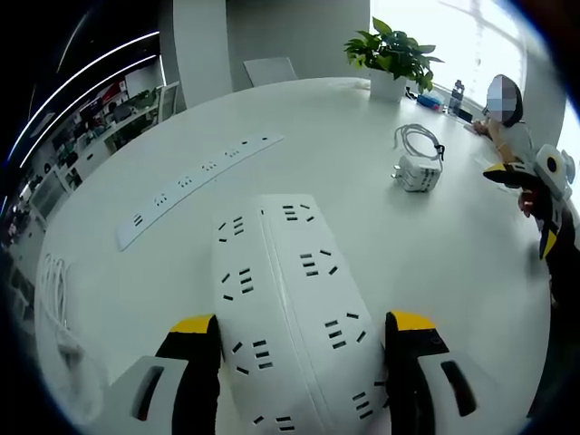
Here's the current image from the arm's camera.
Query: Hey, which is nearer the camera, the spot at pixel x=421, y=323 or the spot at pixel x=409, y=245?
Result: The spot at pixel x=421, y=323.
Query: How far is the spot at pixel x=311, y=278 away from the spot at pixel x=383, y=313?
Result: 0.067 m.
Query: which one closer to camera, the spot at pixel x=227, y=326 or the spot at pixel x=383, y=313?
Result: The spot at pixel x=227, y=326.
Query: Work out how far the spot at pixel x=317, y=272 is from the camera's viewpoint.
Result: 0.106 m.
